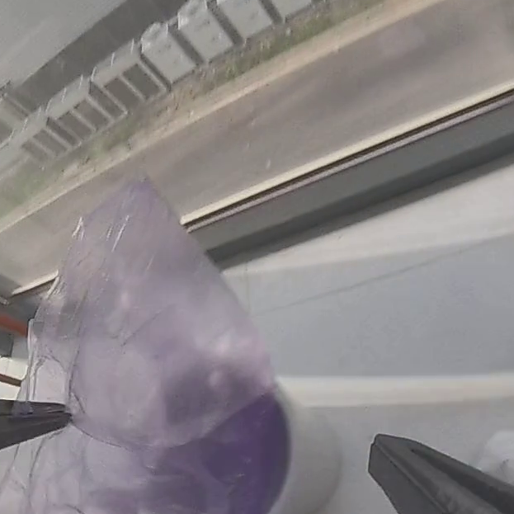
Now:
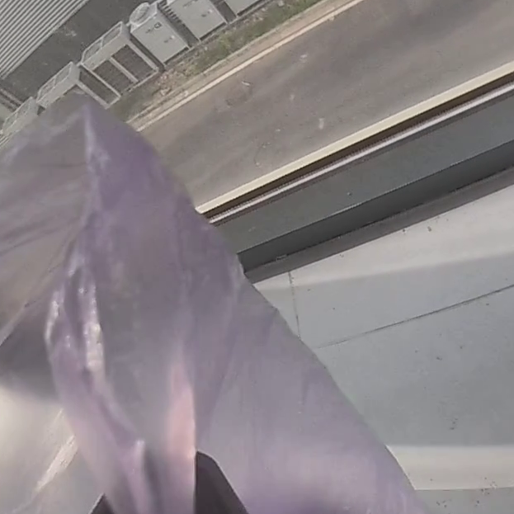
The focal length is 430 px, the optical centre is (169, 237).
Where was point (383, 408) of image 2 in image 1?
[298, 351]
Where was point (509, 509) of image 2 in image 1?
[377, 419]
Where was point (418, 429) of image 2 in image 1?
[319, 364]
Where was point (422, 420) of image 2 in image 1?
[322, 359]
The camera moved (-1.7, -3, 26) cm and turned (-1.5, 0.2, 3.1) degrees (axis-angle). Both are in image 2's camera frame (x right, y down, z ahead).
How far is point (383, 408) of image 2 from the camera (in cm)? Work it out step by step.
Same point in image 1: (298, 351)
Lens distortion: too large to triangulate
Depth: about 42.5 cm
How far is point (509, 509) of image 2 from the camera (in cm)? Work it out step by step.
Same point in image 1: (377, 419)
Lens distortion: too large to triangulate
Depth: about 29.9 cm
